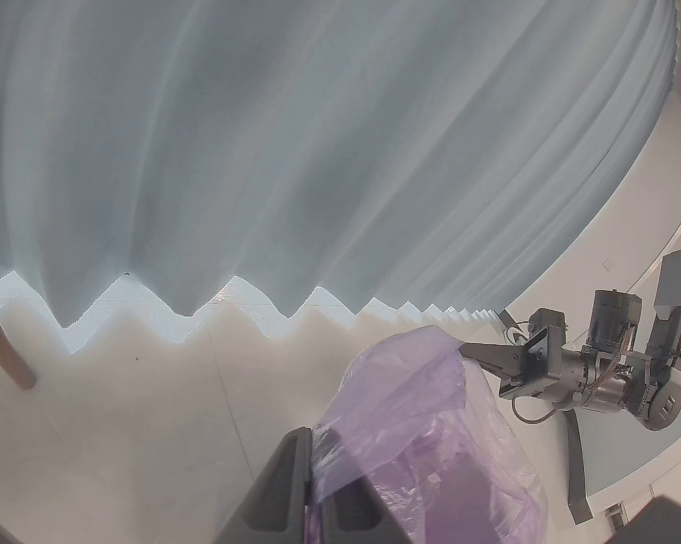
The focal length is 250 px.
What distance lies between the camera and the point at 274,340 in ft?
1.528

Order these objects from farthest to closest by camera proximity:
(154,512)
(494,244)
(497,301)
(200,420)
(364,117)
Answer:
(497,301) > (494,244) > (364,117) > (200,420) > (154,512)

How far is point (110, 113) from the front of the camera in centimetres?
15.3

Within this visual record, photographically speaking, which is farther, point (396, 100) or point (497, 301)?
point (497, 301)

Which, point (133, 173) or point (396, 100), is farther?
point (396, 100)

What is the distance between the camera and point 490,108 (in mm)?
413

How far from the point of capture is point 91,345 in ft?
0.790

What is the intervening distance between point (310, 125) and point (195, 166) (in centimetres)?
16.2

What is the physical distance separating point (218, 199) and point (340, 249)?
21.9cm

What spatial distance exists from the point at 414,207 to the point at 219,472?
56.4cm

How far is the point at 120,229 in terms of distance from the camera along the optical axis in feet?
0.839

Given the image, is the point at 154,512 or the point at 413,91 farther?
the point at 413,91

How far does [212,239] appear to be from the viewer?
0.280 meters

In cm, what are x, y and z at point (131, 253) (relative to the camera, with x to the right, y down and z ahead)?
(-30.4, -3.6, 30.0)

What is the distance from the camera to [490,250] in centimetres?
84.1

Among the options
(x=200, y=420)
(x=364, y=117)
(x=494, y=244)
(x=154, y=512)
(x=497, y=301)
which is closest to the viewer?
(x=154, y=512)

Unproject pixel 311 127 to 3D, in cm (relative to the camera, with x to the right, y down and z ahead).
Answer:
(-3.5, -19.7, 32.3)

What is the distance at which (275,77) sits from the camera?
0.194m

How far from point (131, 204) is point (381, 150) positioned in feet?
1.111

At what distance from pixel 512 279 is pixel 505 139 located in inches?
43.29

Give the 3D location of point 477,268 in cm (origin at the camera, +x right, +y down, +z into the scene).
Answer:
(51.7, -2.2, 91.6)

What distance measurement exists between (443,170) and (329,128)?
0.258 m

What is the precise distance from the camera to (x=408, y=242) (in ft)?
1.804
